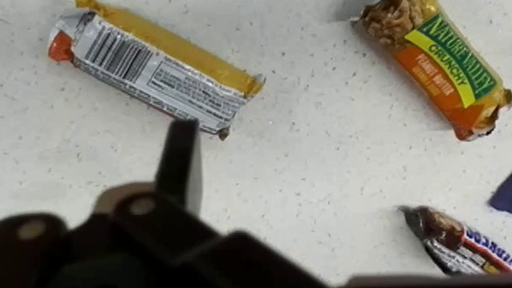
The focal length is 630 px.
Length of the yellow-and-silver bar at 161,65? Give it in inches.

4.6

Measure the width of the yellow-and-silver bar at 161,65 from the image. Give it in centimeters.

4.3

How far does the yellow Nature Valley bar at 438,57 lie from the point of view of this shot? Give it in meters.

0.361

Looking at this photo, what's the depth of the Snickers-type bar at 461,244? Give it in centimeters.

43.4

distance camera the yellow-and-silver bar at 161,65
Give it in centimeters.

35.4

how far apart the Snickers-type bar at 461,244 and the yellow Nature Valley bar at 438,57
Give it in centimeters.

15.2

